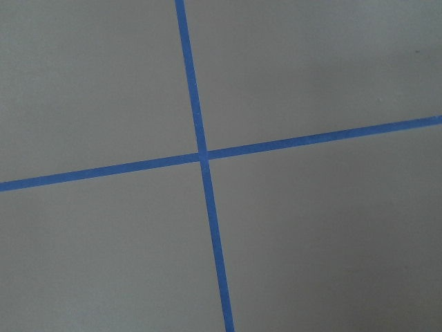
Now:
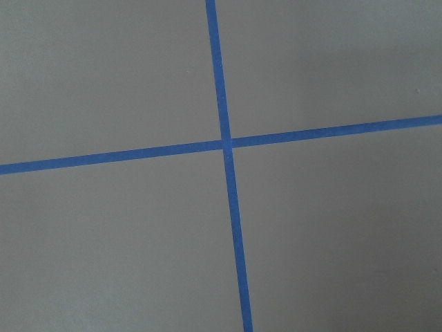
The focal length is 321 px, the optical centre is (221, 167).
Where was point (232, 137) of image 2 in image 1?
[208, 149]
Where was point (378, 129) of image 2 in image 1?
[344, 137]
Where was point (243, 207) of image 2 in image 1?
[221, 215]
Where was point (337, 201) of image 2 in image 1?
[308, 206]
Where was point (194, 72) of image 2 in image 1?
[171, 92]
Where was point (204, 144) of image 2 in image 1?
[182, 157]
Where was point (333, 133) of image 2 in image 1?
[302, 143]
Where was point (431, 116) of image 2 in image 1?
[393, 123]
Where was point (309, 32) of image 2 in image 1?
[275, 50]
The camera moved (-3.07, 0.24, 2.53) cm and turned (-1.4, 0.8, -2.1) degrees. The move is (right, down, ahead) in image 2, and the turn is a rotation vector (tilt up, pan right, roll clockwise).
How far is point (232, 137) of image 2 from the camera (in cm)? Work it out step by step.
In image 1: (208, 149)
Lens distortion: small
Without the rotation = (208, 149) rotated by (1.4, -0.8, 2.1) degrees = (204, 141)
Shift in x = 204 - 232 = -28 px
Pixels from centre = 204 - 221 = -17 px
Depth = (focal length × move right - pixels from centre × move ahead) / shift = (321 × (-3.07) - (-17) × 2.53) / (-28) = (-985.47 - (-43.01)) / (-28) = -942.46 / (-28) = 33.7 cm
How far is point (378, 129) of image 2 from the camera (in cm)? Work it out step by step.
In image 1: (344, 137)
Lens distortion: small
Without the rotation = (344, 137) rotated by (1.4, -0.8, 2.1) degrees = (340, 134)
Shift in x = 340 - 378 = -38 px
Pixels from centre = 340 - 221 = 119 px
Depth = (focal length × move right - pixels from centre × move ahead) / shift = (321 × (-3.07) - 119 × 2.53) / (-38) = (-985.47 - 301.07) / (-38) = -1286.54 / (-38) = 33.9 cm
